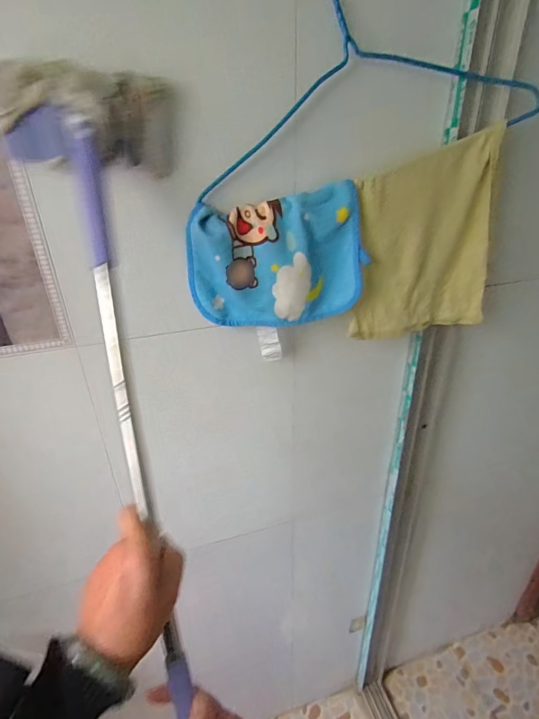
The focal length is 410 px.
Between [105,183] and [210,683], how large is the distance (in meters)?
1.394

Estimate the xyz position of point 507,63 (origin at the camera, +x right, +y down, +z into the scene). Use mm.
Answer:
(298, -370, 513)

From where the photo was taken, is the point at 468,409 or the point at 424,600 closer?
the point at 468,409

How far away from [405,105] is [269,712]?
156.7 cm

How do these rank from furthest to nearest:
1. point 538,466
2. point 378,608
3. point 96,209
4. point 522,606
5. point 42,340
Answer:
point 522,606
point 538,466
point 378,608
point 42,340
point 96,209

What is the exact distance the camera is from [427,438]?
32.56 inches

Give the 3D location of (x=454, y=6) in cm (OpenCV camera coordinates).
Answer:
(22.0, -42.0, 48.7)

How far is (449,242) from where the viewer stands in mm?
578

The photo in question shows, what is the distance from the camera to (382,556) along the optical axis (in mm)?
960

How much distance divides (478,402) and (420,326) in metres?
0.776

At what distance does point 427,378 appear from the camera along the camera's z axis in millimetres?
735

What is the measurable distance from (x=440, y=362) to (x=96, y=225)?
591 mm

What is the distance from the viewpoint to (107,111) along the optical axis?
407 millimetres

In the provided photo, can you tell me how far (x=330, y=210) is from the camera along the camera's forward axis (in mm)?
501

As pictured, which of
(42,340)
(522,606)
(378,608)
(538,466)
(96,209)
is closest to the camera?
(96,209)

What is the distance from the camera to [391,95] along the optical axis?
53.0 centimetres

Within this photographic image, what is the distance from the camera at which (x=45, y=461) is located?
2.665ft

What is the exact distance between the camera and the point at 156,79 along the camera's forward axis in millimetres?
420

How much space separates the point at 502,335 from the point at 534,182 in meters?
0.425

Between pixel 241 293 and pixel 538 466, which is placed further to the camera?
pixel 538 466

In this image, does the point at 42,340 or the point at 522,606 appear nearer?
the point at 42,340

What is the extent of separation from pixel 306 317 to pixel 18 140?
37.4 centimetres

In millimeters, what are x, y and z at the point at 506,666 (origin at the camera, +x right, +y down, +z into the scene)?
(784, 1015, 1353)
